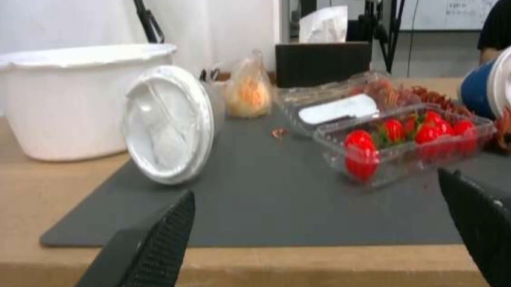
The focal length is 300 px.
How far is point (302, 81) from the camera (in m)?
0.722
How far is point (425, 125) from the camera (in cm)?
33.5
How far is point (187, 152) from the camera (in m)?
0.286
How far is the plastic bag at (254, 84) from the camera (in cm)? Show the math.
Physical size ≈ 7.5 cm
Edges: (227, 84), (271, 84)
Size in pixels = 271 - 227 = 44 px
Depth = focal length · physical size / size in pixels = 300 · 7.5 / 44 = 51.1 cm
